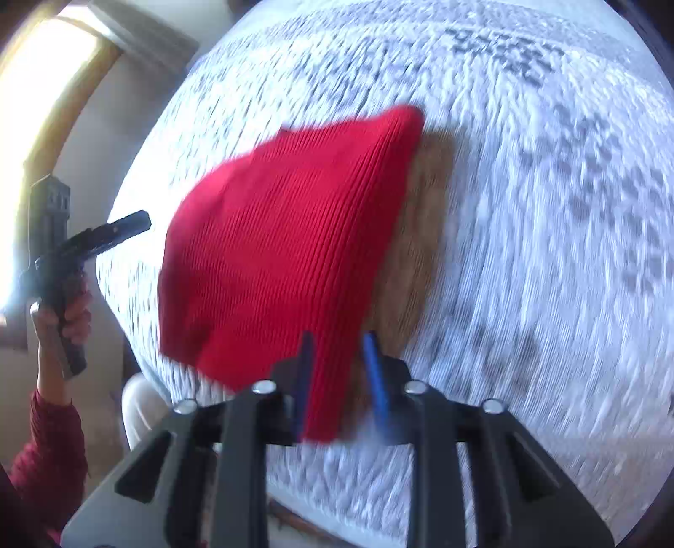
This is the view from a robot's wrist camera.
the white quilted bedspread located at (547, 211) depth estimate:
16cm.
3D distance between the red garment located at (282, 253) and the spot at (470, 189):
16cm.
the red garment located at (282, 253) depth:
19cm.
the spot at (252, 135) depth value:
31cm.
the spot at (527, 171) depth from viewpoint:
17cm.
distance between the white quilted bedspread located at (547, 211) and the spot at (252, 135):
36cm.
